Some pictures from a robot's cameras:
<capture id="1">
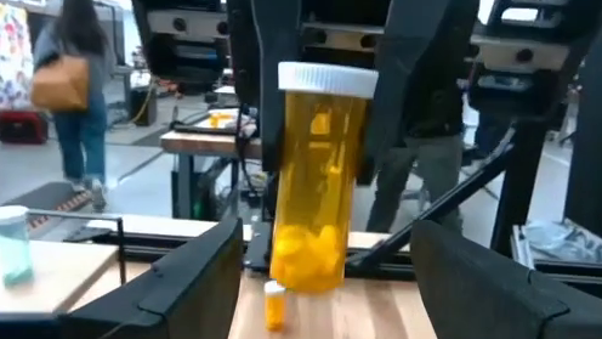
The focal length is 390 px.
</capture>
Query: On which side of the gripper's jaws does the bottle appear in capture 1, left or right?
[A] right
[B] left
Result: B
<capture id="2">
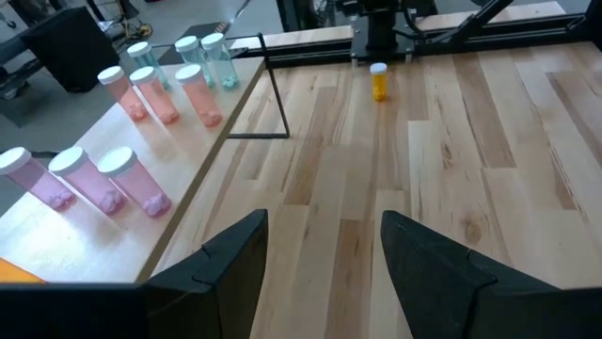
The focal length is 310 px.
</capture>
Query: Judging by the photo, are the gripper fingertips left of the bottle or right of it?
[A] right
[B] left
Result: A
